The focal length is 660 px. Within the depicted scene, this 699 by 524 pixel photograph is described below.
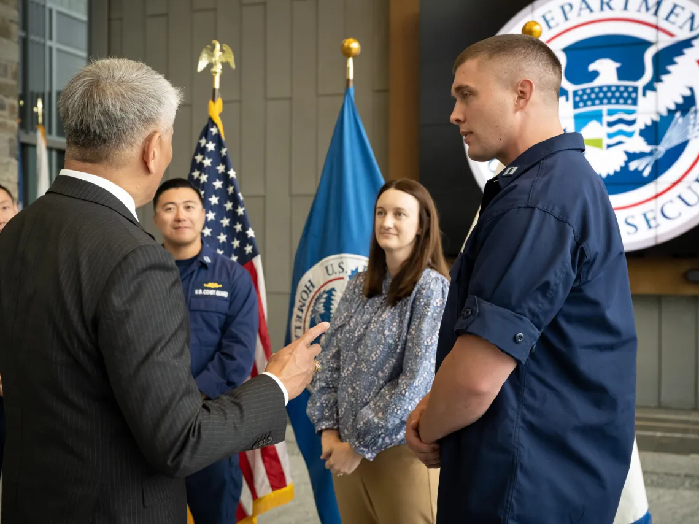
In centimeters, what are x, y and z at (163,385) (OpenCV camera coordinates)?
(-26, 17, 93)

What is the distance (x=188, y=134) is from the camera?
4.44m

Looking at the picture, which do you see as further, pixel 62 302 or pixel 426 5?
pixel 426 5

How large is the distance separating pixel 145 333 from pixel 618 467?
0.78 m

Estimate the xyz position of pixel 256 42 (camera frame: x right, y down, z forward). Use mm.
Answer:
(-602, -1430, 4300)

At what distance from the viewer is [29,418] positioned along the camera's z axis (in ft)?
3.30

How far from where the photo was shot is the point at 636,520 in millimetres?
1775

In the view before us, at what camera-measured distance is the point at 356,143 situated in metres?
2.93

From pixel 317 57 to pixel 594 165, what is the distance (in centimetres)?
181

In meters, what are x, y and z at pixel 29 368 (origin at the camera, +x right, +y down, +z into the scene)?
(-0.48, 0.16, 0.99)

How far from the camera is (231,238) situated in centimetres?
296

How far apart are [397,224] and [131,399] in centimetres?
116

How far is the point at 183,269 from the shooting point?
238 centimetres

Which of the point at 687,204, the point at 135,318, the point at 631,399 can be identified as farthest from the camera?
the point at 687,204

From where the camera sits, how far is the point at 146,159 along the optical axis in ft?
3.45

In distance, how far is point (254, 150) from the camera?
170 inches

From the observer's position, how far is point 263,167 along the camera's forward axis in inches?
169

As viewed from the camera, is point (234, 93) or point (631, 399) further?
point (234, 93)

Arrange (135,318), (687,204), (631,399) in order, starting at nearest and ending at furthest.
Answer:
1. (135,318)
2. (631,399)
3. (687,204)

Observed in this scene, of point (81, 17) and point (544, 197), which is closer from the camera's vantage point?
point (544, 197)

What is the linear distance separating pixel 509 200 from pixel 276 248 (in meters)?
3.31

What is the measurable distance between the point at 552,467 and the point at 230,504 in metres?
1.55

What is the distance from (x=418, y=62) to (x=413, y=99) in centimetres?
22
